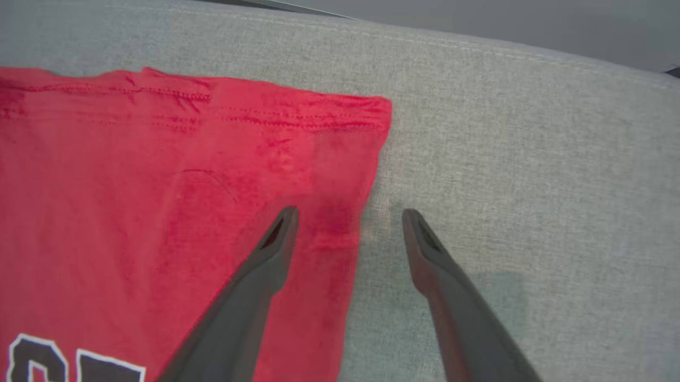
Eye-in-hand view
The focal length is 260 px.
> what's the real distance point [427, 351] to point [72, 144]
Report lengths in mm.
224 millimeters.
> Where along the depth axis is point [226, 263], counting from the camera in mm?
131 millimeters.
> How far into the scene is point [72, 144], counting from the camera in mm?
141 millimeters.
